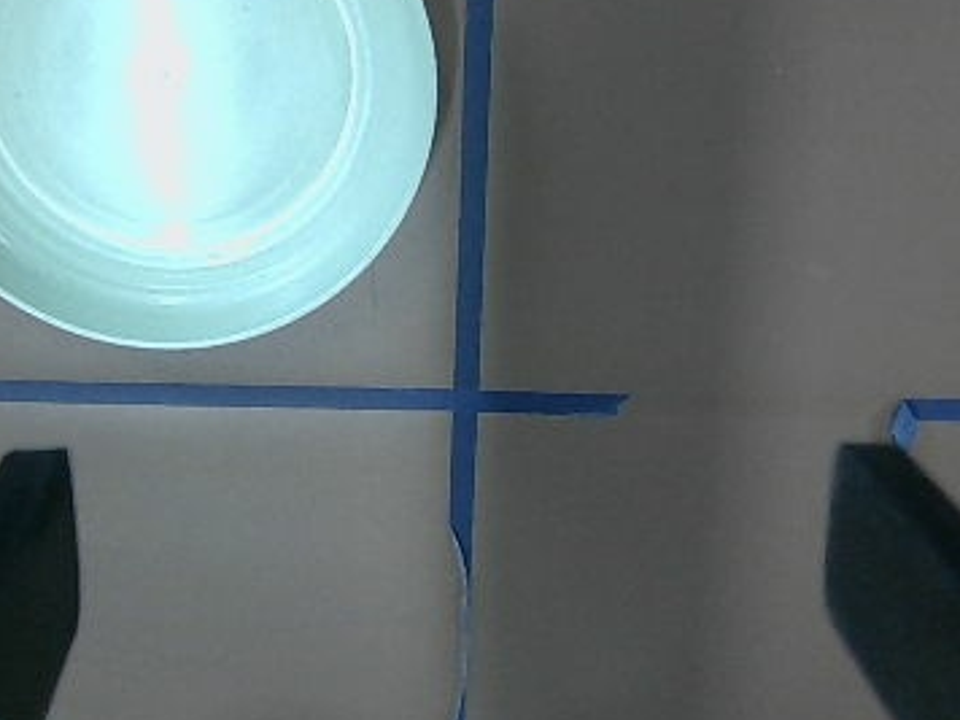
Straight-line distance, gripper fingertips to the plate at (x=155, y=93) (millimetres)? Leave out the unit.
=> 313
